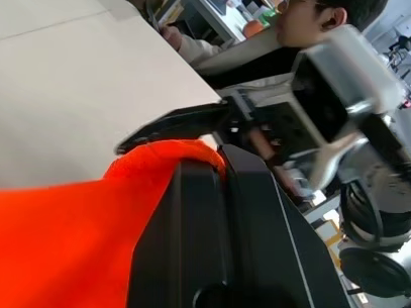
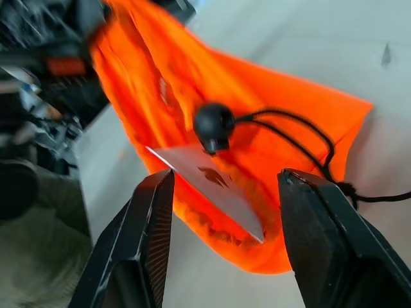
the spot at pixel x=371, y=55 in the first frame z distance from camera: 206 millimeters.
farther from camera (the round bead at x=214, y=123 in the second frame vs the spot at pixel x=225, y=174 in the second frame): The spot at pixel x=225, y=174 in the second frame.
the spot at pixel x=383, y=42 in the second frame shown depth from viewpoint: 239 millimeters.
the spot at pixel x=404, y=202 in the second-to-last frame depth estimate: 316 millimeters.
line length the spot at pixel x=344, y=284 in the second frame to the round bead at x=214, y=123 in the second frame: 85 millimeters.
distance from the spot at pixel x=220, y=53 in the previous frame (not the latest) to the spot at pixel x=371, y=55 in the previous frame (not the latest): 822 millimeters.
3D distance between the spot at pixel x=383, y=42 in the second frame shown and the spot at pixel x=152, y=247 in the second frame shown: 286 millimeters.
